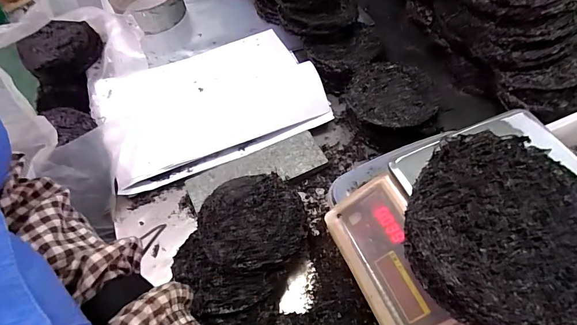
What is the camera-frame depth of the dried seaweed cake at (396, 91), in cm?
80.1
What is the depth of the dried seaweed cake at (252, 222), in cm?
68.6
